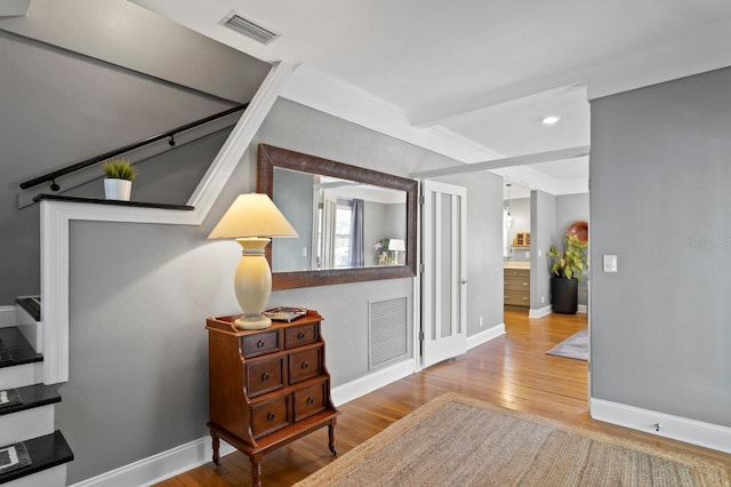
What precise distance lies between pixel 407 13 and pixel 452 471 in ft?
8.52

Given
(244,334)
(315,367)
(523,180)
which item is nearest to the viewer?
(244,334)

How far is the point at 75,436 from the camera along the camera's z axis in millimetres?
1951

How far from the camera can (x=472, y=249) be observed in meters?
5.25

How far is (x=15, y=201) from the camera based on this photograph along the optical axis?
236 centimetres

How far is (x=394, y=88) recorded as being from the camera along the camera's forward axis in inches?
129

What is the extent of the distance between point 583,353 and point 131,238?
16.2ft

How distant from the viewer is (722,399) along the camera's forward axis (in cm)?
251

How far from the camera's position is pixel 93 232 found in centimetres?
202

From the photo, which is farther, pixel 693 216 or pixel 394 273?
pixel 394 273

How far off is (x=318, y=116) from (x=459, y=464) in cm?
262

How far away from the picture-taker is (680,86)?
2.65 meters

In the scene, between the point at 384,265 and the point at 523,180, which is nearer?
the point at 384,265

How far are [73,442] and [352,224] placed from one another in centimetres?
233

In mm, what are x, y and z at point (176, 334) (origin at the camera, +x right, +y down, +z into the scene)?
(-1125, 540, 2332)

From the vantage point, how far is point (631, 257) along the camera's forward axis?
2861 millimetres

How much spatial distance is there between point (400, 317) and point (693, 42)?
3048 millimetres

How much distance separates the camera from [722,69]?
2496mm

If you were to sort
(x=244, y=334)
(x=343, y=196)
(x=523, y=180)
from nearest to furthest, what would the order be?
(x=244, y=334)
(x=343, y=196)
(x=523, y=180)

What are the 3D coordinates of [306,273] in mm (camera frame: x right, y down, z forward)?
(-451, 232, 3008)

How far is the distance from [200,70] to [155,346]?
223 centimetres

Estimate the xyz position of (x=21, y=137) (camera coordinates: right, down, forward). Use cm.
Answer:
(-207, -63, 235)

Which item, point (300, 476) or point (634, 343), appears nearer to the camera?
point (300, 476)
